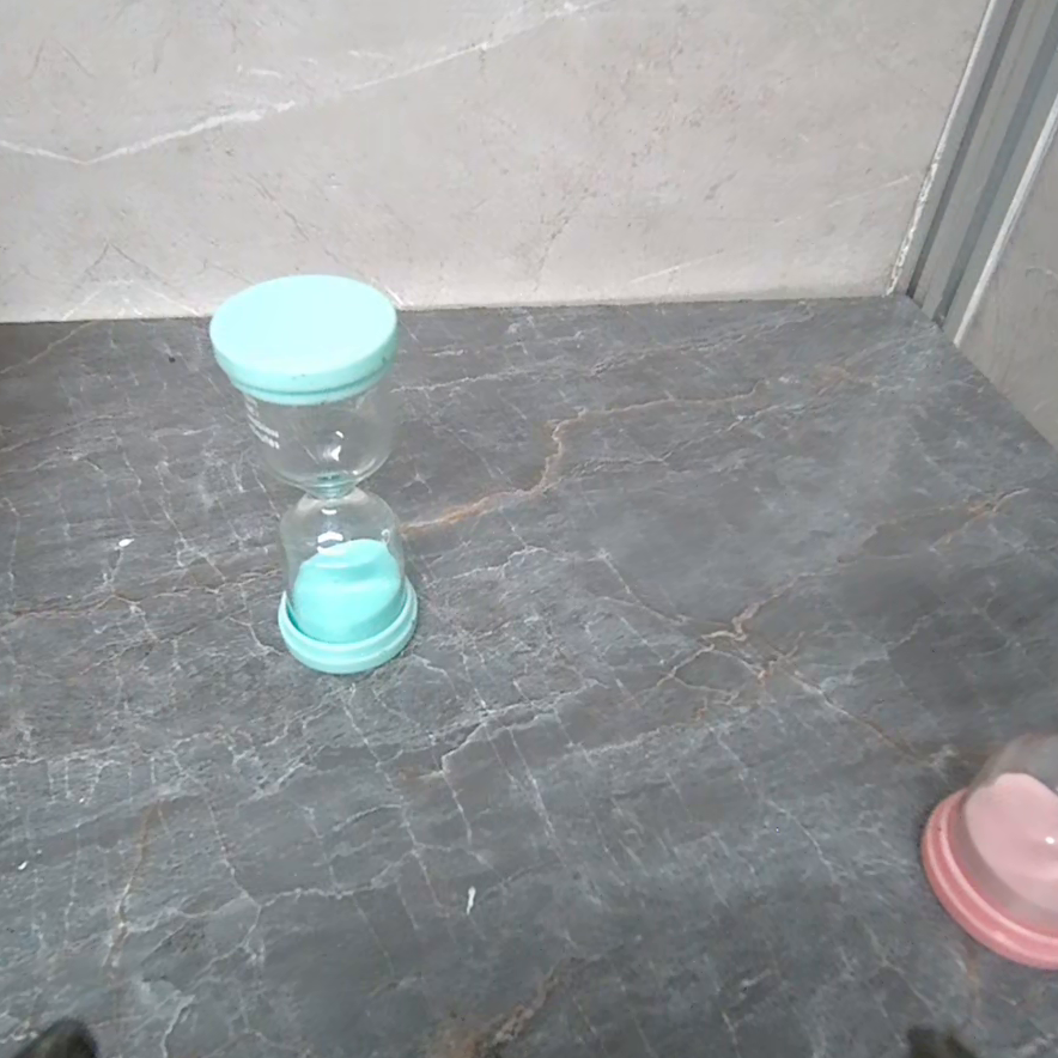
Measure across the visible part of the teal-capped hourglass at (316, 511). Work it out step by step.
True size ≈ 10.5 cm
Edges: (300, 275), (327, 672)
Size in pixels = √((327 − 300)² + (672 − 275)²) = 398 px
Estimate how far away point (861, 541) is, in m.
0.296
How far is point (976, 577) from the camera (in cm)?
28.5
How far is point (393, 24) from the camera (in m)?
0.357
